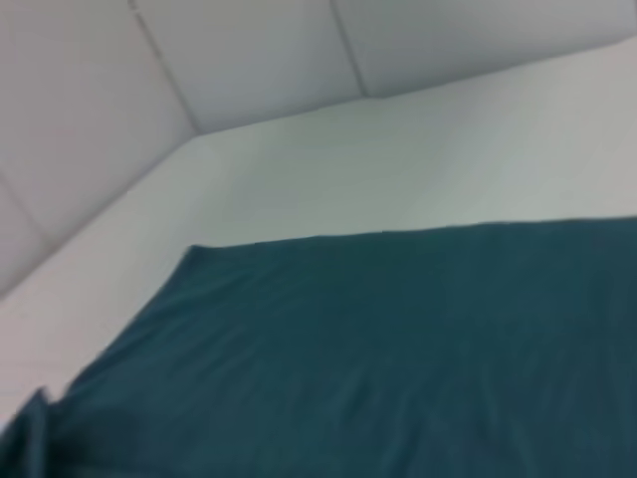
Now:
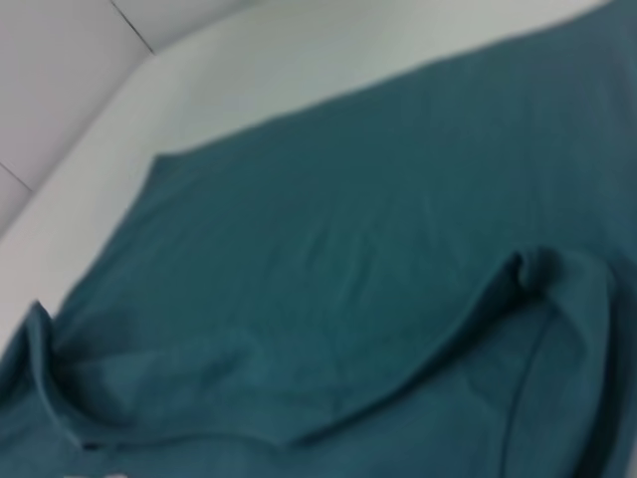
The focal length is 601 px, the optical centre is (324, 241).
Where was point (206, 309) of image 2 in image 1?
[226, 438]
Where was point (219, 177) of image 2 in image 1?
[256, 286]
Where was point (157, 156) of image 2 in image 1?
[193, 246]
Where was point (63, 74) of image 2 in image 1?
[111, 140]
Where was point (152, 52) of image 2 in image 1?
[200, 133]
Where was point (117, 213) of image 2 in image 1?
[141, 297]
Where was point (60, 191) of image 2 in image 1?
[83, 257]
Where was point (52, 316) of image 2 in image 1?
[54, 402]
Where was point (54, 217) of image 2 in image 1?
[72, 284]
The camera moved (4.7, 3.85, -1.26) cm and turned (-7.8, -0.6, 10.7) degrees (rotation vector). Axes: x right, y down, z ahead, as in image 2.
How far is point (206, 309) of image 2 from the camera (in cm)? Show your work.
Match in image 1: (226, 438)
Lens distortion: small
With the camera's turn undone = (226, 438) rotated by (7.8, 0.6, -10.7) degrees = (265, 364)
Disparity in x = 265 - 206 = 59 px
Pixels from centre = 265 - 324 = -59 px
Depth = (focal length * move right - pixels from centre * move ahead) / disparity = (601 * 4.7 - (-59) * (-1.26)) / 59 = (2824.7 - 74.34) / 59 = 2750.36 / 59 = 46.6 cm
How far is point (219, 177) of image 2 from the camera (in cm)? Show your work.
Match in image 1: (256, 286)
Lens distortion: small
With the camera's turn undone = (256, 286) rotated by (7.8, 0.6, -10.7) degrees = (264, 216)
Disparity in x = 264 - 219 = 45 px
Pixels from centre = 264 - 324 = -60 px
Depth = (focal length * move right - pixels from centre * move ahead) / disparity = (601 * 4.7 - (-60) * (-1.26)) / 45 = (2824.7 - 75.6) / 45 = 2749.1 / 45 = 61.1 cm
